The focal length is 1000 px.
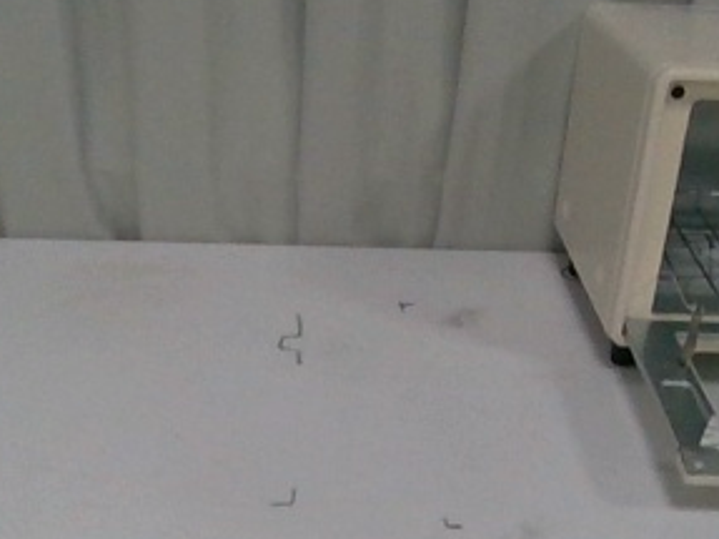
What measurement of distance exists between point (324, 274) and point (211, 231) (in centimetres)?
9.8

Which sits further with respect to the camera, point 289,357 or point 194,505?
point 289,357

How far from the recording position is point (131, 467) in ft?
1.79

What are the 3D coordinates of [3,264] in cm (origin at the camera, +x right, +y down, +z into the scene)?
(-28.5, -0.4, 79.4)

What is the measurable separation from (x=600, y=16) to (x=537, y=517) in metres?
0.35

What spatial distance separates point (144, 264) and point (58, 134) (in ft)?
0.39

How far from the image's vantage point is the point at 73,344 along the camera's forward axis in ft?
2.23

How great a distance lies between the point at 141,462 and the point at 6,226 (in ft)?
1.11

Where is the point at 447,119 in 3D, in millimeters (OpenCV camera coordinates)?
(65, -111, 768)

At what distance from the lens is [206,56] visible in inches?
29.57

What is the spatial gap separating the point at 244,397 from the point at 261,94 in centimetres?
25.4

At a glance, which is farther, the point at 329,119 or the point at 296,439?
the point at 329,119

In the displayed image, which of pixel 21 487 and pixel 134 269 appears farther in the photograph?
pixel 134 269

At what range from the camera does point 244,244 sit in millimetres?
840

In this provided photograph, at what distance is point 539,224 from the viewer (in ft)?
2.63

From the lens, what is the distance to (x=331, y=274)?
2.627 ft

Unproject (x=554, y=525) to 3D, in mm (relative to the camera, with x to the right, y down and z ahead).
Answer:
(101, 133, 514)

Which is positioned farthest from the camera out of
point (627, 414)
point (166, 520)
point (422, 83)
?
point (422, 83)

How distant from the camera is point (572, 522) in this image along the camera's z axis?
516 mm

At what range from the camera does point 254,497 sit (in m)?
0.52

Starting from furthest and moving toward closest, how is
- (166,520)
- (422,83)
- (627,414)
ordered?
(422,83) > (627,414) > (166,520)

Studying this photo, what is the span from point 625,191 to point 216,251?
35.3cm

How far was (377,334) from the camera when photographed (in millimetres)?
714
